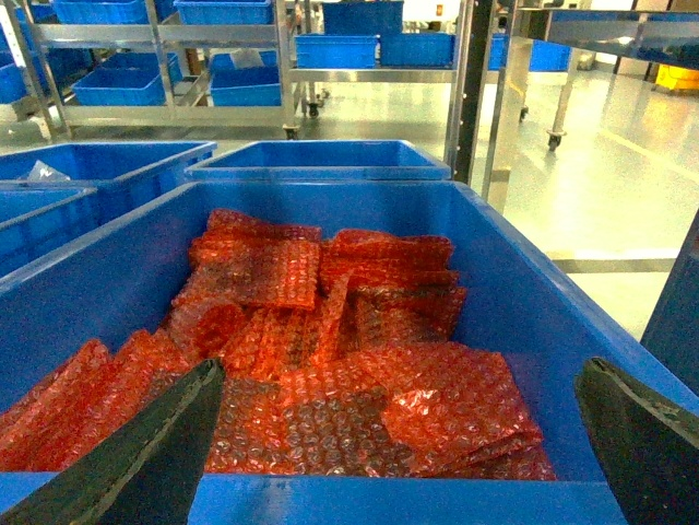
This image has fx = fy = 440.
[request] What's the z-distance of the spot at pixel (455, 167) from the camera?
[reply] 82.5 cm
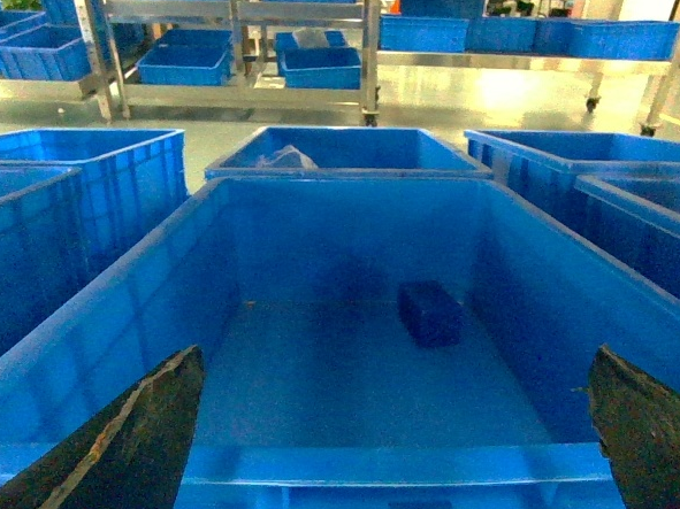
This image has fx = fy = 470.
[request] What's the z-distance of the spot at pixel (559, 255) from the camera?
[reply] 35.1 cm
